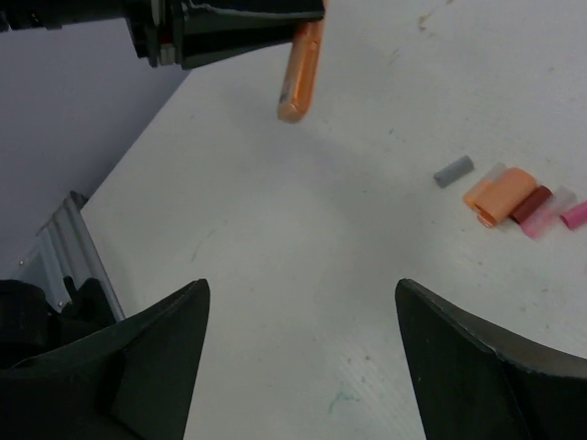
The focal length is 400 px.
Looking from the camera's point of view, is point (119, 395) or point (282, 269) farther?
point (282, 269)

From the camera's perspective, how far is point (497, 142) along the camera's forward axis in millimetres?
310

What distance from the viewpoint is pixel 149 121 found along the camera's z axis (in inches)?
25.64

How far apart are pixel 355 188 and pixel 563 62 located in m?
0.194

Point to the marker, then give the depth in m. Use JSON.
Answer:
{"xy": [300, 70], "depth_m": 0.214}

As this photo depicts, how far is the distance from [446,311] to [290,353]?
252 millimetres

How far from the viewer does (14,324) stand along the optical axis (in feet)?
1.165

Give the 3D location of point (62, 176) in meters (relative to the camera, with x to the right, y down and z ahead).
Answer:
(-0.360, -0.068, 0.621)

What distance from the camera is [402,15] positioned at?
0.414m

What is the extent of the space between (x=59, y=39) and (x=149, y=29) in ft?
1.415

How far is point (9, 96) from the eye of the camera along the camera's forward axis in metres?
0.525

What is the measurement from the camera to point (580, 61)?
298 millimetres

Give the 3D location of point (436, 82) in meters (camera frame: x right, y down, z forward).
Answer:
(0.132, -0.127, 0.361)

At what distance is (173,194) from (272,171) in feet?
0.505

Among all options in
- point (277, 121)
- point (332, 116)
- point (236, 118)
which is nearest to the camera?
point (332, 116)

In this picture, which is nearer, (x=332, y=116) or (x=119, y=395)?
(x=119, y=395)

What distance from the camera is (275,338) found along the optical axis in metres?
0.351

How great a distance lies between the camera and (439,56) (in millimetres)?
370
